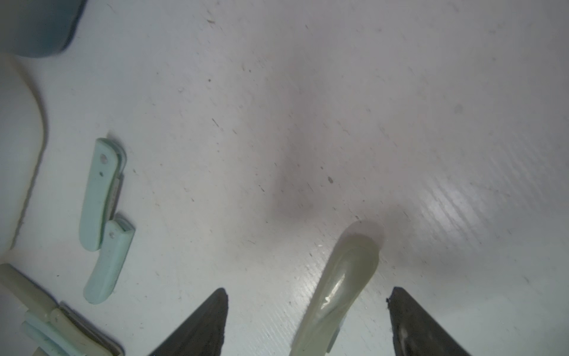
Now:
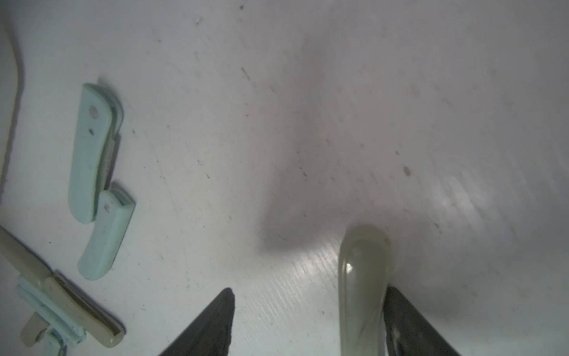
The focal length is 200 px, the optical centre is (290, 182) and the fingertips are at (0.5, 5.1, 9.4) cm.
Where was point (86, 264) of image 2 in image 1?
[91, 289]
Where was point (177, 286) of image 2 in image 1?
[171, 299]
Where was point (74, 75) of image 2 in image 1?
[88, 131]
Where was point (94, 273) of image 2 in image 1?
[98, 297]
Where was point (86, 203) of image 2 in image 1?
[93, 233]
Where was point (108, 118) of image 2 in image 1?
[114, 162]
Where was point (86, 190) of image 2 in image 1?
[94, 222]
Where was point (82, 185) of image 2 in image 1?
[91, 218]
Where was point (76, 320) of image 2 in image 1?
[78, 349]
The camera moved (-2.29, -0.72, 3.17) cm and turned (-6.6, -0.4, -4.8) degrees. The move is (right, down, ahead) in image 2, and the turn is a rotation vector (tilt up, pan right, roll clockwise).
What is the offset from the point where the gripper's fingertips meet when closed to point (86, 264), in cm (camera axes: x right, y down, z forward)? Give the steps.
Same point in image 1: (91, 289)
Lens distortion: small, but non-square pixels can throw off triangulation
Depth by eye ~ 15.6 cm
Right of the camera ~ -16.0 cm
Down from the camera ~ 6.0 cm
From the fingertips = (right, down, depth) - fingertips = (-16.0, 6.0, 15.6) - (0.5, 5.1, 9.4) = (-16.5, 0.9, 6.2) cm
Is that point where the fingertips would close? no
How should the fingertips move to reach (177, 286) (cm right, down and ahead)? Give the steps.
Same point in image 1: (171, 299)
Lens distortion: small
With the camera's turn undone = (171, 299) rotated by (6.6, 0.4, 4.8) degrees = (171, 260)
Disparity in y = 260 - 286 = -26 px
Pixels from centre = 260 - 182 = 78 px
Depth = (focal length * move down - pixels from centre * move ahead) / disparity = (200 * (-0.72) - 78 * 3.17) / (-26) = (-144 - 247.26) / (-26) = -391.26 / (-26) = 15.0 cm
Right of the camera ~ -8.6 cm
Down from the camera ~ 7.3 cm
From the fingertips = (right, down, depth) - fingertips = (-8.6, 7.3, 15.0) - (0.5, 5.1, 9.4) = (-9.1, 2.2, 5.6) cm
Is that point where the fingertips would close? no
